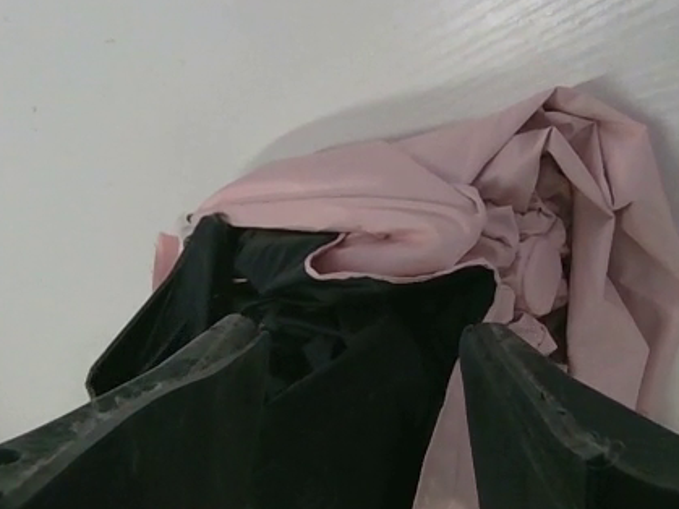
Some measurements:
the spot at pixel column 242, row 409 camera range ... 13 cm.
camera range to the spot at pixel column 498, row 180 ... 19 cm.
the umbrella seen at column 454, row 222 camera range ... 18 cm.
